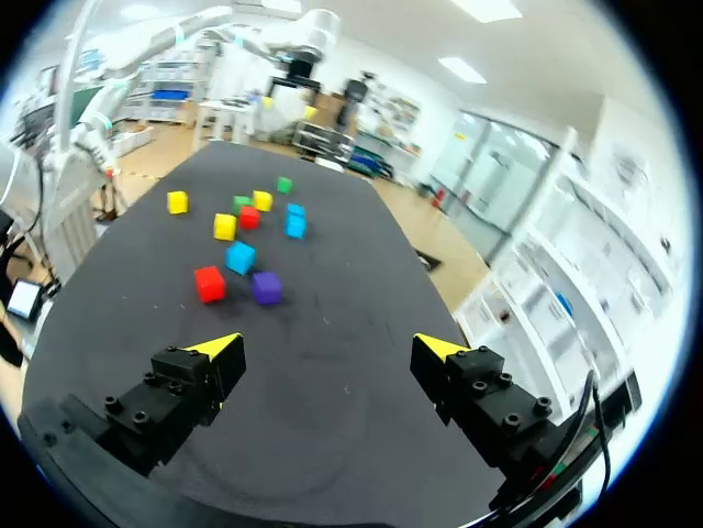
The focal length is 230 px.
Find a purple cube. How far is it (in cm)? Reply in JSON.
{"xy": [266, 286], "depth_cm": 28.3}
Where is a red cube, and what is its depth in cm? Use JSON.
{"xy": [210, 282], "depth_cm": 25.1}
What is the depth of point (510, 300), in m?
1.110
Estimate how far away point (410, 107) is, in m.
3.676
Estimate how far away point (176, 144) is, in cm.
243.8
